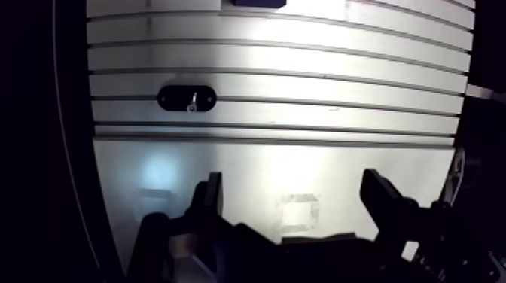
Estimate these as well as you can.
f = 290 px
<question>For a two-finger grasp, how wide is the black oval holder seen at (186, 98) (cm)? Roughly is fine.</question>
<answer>4 cm or so.</answer>
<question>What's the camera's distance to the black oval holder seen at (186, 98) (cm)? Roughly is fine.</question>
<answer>49 cm from the camera.</answer>
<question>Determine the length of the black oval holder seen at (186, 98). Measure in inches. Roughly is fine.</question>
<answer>around 4 in</answer>
